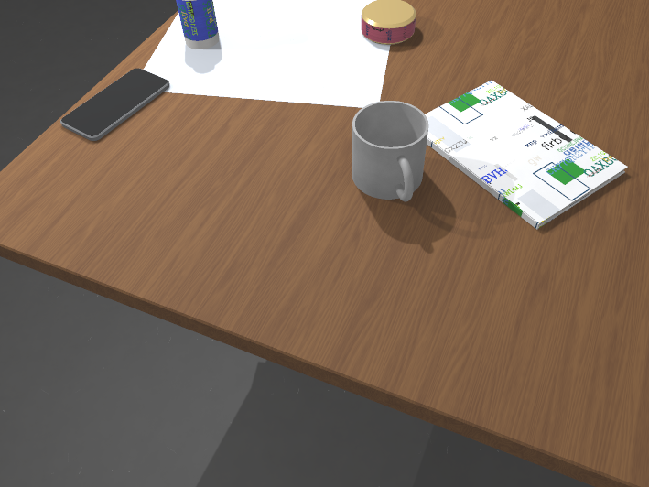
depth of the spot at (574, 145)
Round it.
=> 79 centimetres
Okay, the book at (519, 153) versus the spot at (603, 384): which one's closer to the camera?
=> The spot at (603, 384)
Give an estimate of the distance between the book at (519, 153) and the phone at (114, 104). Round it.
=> 56 centimetres
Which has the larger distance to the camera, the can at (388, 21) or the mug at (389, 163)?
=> The can
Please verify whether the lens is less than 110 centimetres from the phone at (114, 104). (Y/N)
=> Y
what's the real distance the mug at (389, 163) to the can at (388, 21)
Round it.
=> 34 centimetres
